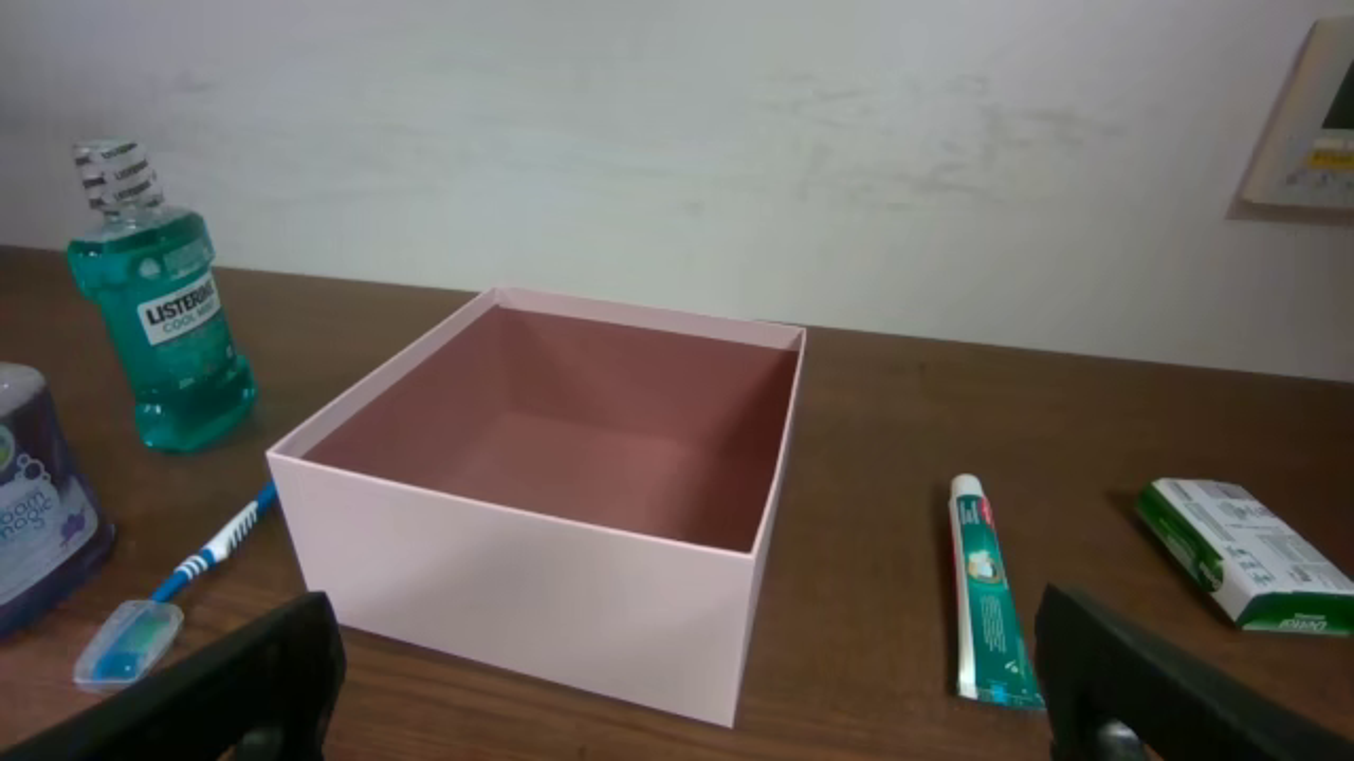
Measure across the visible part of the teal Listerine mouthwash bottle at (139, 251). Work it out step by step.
Actual size ≈ 17.8 cm
Edge pixels: (98, 140), (211, 441)
Size in the image = sqrt((211 - 98)^2 + (441 - 140)^2) = 322 px
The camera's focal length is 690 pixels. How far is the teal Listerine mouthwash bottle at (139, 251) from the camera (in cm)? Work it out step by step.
Distance from the camera = focal length * actual size / size in the image = 690 * 17.8 / 322 = 38.1 cm
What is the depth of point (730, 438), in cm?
43.0
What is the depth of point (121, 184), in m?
0.359
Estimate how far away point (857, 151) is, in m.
0.549
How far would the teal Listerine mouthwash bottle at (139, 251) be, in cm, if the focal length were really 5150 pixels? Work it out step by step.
Distance from the camera = focal length * actual size / size in the image = 5150 * 17.8 / 322 = 284.7 cm
